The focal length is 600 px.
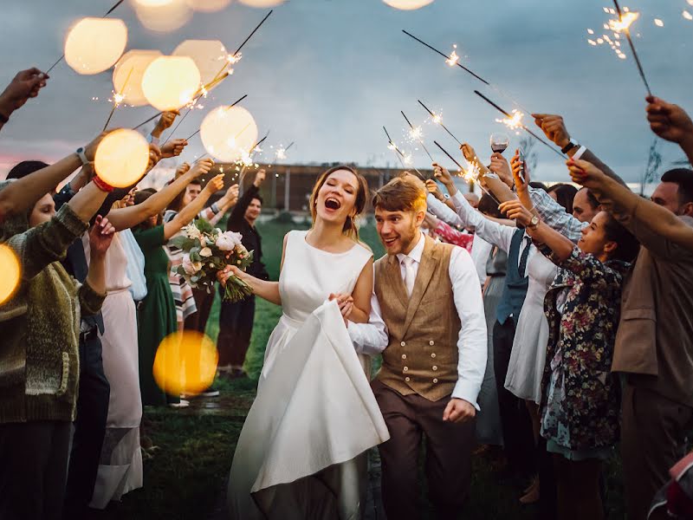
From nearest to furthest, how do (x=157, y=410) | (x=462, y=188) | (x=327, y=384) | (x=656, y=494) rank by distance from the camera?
(x=656, y=494) → (x=327, y=384) → (x=157, y=410) → (x=462, y=188)

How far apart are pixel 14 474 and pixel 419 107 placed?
470cm

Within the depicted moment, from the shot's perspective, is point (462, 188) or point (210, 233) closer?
point (210, 233)

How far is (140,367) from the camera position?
703cm

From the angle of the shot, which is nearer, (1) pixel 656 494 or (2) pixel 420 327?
(1) pixel 656 494

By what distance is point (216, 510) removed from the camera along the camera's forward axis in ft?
16.9

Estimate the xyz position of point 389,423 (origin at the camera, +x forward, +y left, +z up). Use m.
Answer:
(4.07, -0.29, -1.11)

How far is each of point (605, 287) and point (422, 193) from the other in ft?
4.61

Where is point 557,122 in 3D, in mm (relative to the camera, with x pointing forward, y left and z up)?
(3865, -1352, 881)

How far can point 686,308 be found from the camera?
357 centimetres

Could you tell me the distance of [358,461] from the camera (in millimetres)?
4061

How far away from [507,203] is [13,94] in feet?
9.78

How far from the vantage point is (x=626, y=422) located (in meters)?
3.65

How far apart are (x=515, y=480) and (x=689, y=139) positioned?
429 cm

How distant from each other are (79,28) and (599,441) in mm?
5665

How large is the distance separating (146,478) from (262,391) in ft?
8.31

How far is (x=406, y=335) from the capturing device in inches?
165

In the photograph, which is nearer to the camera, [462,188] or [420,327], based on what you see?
[420,327]

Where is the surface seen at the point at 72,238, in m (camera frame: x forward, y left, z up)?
(2.99, 1.38, 0.11)

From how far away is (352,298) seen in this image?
4.25 meters

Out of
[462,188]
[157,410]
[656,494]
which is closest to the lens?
[656,494]

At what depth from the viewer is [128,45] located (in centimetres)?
570

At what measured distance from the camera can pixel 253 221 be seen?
34.6 feet
